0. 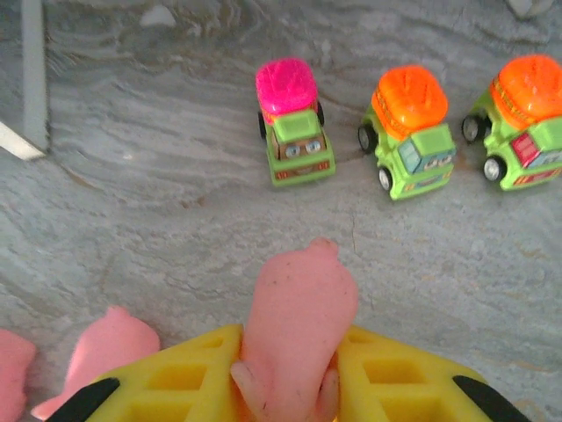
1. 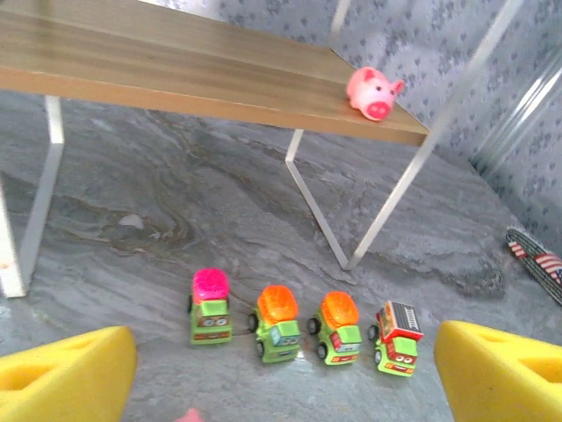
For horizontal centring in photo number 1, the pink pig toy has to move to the left.
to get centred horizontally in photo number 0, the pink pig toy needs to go right.
